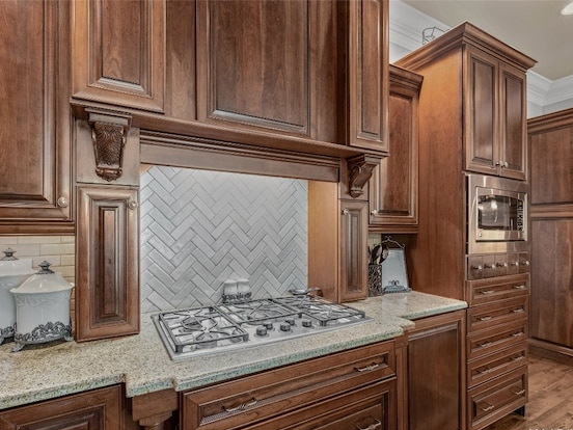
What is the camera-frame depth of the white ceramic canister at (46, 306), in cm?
124.6
